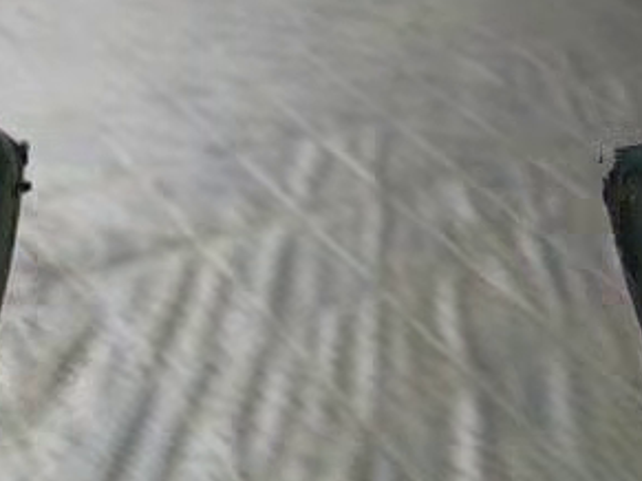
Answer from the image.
Between point (243, 338) and point (40, 67), what's the distance?
1: 373 millimetres
2: 96 millimetres
3: 190 millimetres
1
For the log: distance between point (148, 73) and point (329, 429)?
1: 426 millimetres
2: 265 millimetres
1
How do point (40, 67) and point (329, 429) compare, which is closer to the camera?
1: point (40, 67)
2: point (329, 429)
2
Report the depth value at point (237, 162).
1: 2182 millimetres
2: 452 millimetres
3: 764 millimetres
4: 1291 millimetres
3
Estimate depth: point (508, 133).
1: 1698 millimetres
2: 905 millimetres
2
Camera-to-point (159, 173) range?
1: 3906 millimetres
2: 1274 millimetres
3: 728 millimetres
4: 2231 millimetres
3
I'm trying to figure out if point (243, 338) or point (148, 73) is closer to the camera. Which?
1: point (148, 73)
2: point (243, 338)
2
